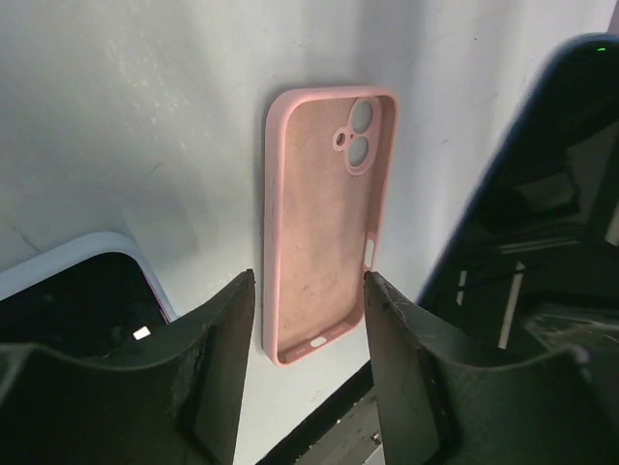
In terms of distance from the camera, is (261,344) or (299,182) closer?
(299,182)

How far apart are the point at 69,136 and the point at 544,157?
15.0 cm

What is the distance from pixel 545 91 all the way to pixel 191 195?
12.6 centimetres

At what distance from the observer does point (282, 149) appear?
158 mm

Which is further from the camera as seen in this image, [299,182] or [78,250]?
[299,182]

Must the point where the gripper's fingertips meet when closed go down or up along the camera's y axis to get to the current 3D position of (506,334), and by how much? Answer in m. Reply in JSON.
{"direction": "down", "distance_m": 0.027}

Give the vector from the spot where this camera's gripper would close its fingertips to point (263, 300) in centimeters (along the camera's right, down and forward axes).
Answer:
(-2.4, 1.7, 5.0)

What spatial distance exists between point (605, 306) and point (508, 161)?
72mm

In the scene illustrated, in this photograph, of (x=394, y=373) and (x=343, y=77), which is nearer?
(x=394, y=373)

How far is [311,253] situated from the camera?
20.8 centimetres

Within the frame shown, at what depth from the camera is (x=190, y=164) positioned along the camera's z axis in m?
0.140

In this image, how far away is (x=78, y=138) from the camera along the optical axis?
0.370ft

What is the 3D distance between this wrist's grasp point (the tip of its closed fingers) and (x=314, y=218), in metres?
0.055

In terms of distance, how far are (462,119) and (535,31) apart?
9.3 cm

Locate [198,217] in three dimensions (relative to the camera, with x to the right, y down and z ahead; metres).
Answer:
(-0.046, -0.007, 0.152)

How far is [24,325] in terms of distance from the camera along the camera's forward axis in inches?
4.48

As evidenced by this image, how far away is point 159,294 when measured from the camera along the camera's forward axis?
0.471 feet

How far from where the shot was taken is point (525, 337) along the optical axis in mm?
165

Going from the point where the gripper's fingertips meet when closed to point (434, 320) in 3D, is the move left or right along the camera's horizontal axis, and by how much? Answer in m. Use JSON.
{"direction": "right", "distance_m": 0.032}

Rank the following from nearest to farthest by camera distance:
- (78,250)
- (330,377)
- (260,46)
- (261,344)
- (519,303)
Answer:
(78,250) → (260,46) → (519,303) → (261,344) → (330,377)

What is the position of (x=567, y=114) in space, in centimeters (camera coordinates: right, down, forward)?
(7.9, -3.7, 11.6)

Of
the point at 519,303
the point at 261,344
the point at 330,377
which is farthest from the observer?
the point at 330,377

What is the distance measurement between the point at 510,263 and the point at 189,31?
0.482 ft

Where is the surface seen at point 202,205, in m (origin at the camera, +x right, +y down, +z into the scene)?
(-0.044, -0.012, 0.151)

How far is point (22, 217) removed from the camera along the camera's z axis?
0.111 metres

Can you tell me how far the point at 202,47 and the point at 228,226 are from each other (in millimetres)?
70

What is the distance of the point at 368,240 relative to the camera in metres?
0.239
